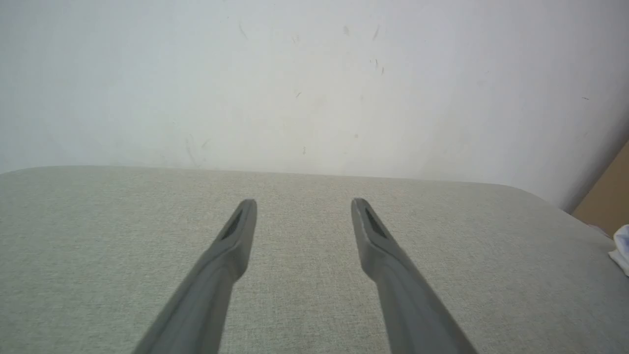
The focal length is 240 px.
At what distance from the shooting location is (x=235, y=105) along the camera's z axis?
0.509 metres

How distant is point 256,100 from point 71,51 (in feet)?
1.081

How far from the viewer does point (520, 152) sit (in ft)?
2.372

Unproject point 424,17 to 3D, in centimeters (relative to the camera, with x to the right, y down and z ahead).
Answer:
(22.7, -31.1, 48.0)

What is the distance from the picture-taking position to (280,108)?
53.0 centimetres

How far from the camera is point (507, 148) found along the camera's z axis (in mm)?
705

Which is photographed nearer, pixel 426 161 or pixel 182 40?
pixel 182 40

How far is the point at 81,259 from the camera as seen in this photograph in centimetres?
22.0

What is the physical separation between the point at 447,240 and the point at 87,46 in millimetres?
650

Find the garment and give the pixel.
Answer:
[621,253]

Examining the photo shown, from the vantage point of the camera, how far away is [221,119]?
519 millimetres

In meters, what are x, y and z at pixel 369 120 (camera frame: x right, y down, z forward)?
(0.138, -0.122, 0.585)

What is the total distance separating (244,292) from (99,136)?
0.507m

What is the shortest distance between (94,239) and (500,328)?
401mm

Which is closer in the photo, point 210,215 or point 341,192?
point 210,215

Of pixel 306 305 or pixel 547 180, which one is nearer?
pixel 306 305

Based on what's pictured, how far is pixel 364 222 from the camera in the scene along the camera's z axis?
0.290ft

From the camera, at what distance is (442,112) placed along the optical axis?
605 mm
